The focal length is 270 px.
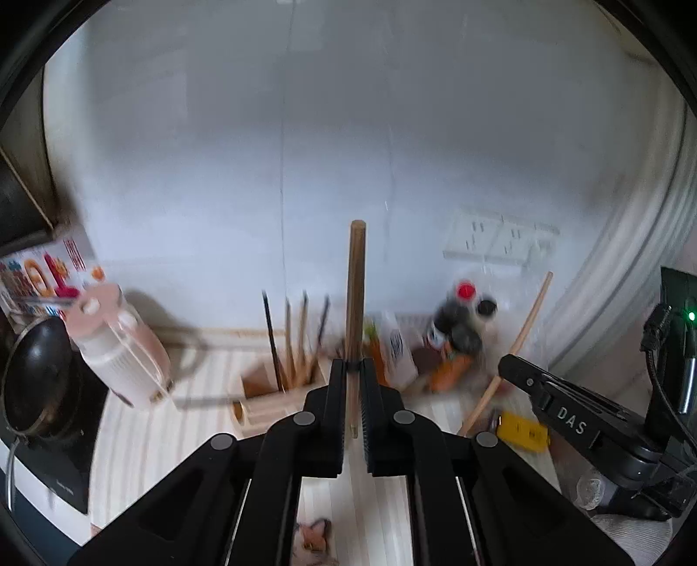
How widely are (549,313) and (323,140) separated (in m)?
0.661

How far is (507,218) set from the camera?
1.305ft

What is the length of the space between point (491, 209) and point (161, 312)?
0.665m

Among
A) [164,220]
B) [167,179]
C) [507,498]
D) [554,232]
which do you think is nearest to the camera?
[507,498]

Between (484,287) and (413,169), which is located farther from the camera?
(484,287)

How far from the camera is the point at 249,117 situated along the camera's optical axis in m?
0.257

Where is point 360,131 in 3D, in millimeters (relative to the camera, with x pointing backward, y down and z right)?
(-290, -208, 14)

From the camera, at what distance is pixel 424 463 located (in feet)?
0.198

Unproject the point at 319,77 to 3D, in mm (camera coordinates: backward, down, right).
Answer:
(-233, -257, -35)

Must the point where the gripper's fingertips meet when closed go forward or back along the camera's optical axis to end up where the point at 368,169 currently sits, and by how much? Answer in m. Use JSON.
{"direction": "forward", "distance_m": 0.201}

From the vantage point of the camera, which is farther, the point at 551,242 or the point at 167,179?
the point at 551,242

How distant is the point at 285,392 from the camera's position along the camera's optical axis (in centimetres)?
30.2

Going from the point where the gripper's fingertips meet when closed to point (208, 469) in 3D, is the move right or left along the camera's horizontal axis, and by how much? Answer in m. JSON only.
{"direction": "left", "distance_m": 0.039}

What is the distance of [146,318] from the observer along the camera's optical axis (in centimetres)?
47.0

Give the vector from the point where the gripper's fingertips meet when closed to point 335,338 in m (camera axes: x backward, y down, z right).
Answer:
(-0.316, 0.036, -0.022)

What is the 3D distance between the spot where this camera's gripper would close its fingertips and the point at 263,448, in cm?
7.0

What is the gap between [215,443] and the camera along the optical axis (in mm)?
66

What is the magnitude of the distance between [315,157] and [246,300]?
287 mm

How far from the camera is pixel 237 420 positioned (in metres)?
0.252

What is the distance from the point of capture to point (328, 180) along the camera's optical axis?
13.28 inches

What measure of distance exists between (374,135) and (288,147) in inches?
4.36

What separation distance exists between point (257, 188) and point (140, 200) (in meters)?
0.198

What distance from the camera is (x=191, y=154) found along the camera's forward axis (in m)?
0.273

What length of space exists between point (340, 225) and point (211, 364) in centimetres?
39.6

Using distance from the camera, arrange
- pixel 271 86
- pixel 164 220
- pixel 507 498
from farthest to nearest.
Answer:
pixel 164 220, pixel 271 86, pixel 507 498

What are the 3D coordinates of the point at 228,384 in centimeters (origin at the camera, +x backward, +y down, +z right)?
(-48.1, 17.8, -24.4)

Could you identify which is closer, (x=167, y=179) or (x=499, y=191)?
(x=167, y=179)
